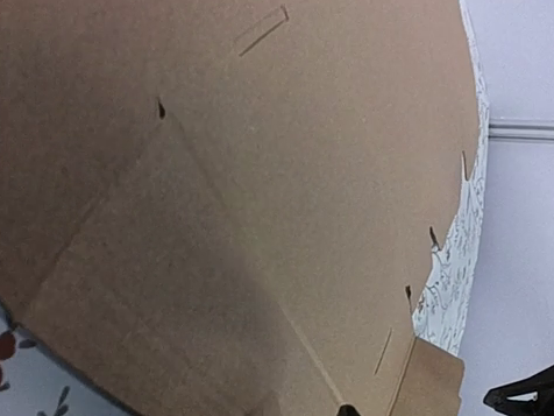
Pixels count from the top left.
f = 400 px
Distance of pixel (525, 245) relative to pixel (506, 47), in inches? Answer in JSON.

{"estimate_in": 12.0}

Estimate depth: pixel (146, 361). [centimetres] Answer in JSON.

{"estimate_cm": 8.1}

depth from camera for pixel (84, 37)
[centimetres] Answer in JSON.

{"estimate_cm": 6.4}

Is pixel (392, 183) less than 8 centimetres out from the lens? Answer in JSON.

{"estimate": false}

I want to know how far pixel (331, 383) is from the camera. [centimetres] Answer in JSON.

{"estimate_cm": 15.3}

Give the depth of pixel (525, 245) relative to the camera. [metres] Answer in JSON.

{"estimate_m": 0.548}

